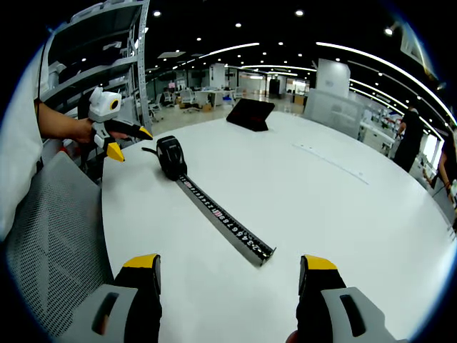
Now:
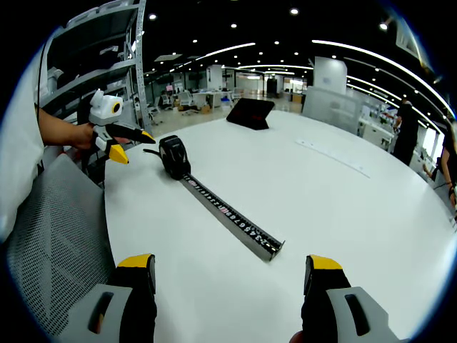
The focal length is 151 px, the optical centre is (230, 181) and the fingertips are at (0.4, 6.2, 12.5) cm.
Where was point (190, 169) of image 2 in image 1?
[186, 170]
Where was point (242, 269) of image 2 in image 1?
[233, 273]
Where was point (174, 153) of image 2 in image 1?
[170, 154]
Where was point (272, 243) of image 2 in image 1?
[264, 249]
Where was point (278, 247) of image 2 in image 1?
[269, 253]
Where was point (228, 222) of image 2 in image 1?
[221, 226]
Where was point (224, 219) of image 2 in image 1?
[217, 222]
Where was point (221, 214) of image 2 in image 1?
[214, 218]
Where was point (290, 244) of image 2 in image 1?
[282, 249]
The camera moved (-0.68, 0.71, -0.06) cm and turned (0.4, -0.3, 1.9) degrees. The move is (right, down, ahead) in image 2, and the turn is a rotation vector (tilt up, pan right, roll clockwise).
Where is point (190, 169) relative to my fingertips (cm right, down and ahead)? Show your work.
Same point in image 1: (186, 170)
Lens distortion: small
With the camera's turn undone = (186, 170) rotated by (-0.4, 0.3, -1.9) degrees = (187, 173)
Parallax in y = 173 − 169 = 4 px, too small to triangulate
Estimated depth ≈ 31.7 cm
Right of the camera ≈ -8.7 cm
Down from the camera ≈ -2.5 cm
From the fingertips = (right, down, depth) − fingertips = (-8.7, -2.5, 31.7) − (0.4, 6.2, 12.5) = (-9.1, -8.7, 19.2) cm
Between the fingers? no
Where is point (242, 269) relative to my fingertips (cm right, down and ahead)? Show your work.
Same point in image 1: (233, 273)
Lens distortion: too large to triangulate
Estimated depth ≈ 16.1 cm
Right of the camera ≈ 1.4 cm
Down from the camera ≈ 10.7 cm
From the fingertips = (right, down, depth) − fingertips = (1.4, 10.7, 16.1) − (0.4, 6.2, 12.5) = (1.0, 4.5, 3.6) cm
Between the fingers? no
